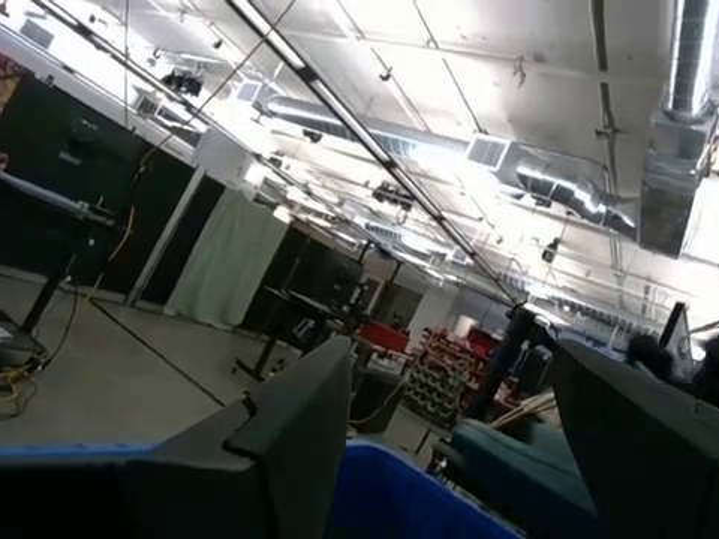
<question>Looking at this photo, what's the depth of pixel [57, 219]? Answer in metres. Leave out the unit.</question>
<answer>3.004</answer>
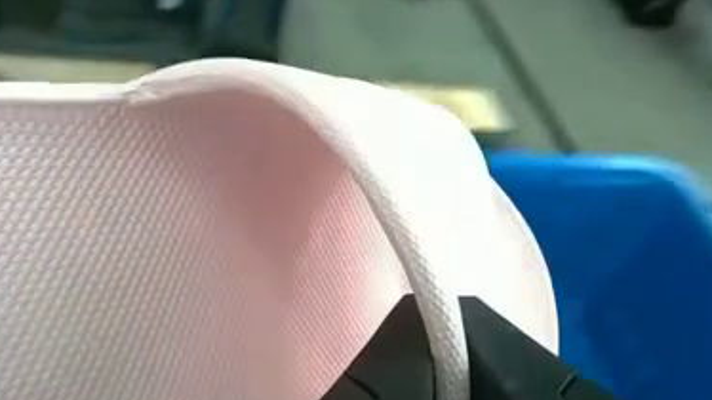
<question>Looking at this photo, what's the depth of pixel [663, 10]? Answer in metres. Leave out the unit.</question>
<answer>3.330</answer>
